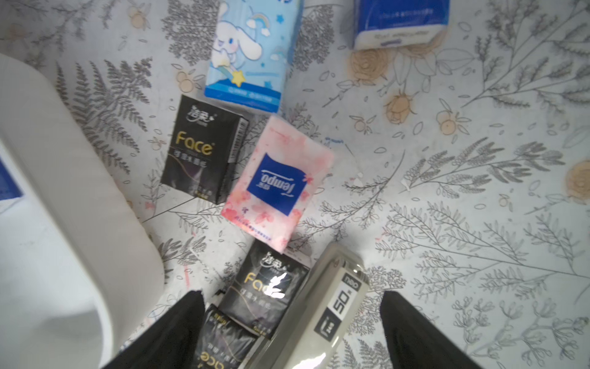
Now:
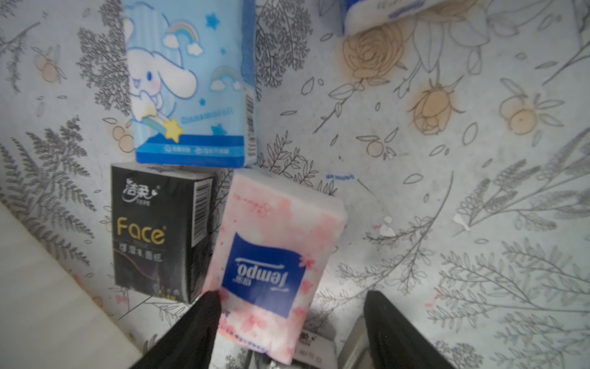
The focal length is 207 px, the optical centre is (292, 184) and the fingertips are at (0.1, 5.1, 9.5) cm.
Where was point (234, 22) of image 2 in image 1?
[291, 23]
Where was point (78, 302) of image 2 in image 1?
[115, 197]
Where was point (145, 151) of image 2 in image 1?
[213, 88]
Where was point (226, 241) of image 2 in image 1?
[257, 157]
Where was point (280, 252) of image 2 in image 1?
[293, 169]
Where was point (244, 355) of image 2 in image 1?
[240, 262]
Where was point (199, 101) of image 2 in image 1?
[260, 64]
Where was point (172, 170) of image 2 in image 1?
[226, 107]
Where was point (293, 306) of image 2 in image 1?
[294, 208]
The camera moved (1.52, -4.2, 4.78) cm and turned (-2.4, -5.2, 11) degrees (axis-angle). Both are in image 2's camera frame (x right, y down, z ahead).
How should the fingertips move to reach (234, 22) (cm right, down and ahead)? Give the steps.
Match in image 1: (291, 23)
Lens distortion: small, but non-square pixels can throw off triangulation
Depth by eye ≈ 8.1 cm
Right of the camera ≈ -2.3 cm
Down from the camera ≈ -5.9 cm
Offset = (right, down, depth) − fingertips = (-2.3, -5.9, 8.1) − (0.1, 5.1, 9.5) = (-2.4, -11.0, -1.4) cm
Between the fingers? no
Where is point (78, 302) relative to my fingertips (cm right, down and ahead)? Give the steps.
Match in image 1: (115, 197)
Lens distortion: small
Corrected for the turn = (115, 197) rotated by (2.4, 5.2, -11) degrees = (150, 217)
Parallax in y = 217 − 302 = -85 px
Pixels from centre = 217 − 184 = 33 px
Depth = (focal length × move down − pixels from centre × move ahead) / parallax = (207 × (-4.2) − 33 × 4.78) / (-85) = (-869.4 − 157.74) / (-85) = -1027.14 / (-85) = 12.1 cm
Right of the camera ≈ -12.5 cm
Down from the camera ≈ 6.4 cm
Offset = (right, down, depth) − fingertips = (-12.5, 6.4, 12.1) − (0.1, 5.1, 9.5) = (-12.6, 1.3, 2.6) cm
Between the fingers? no
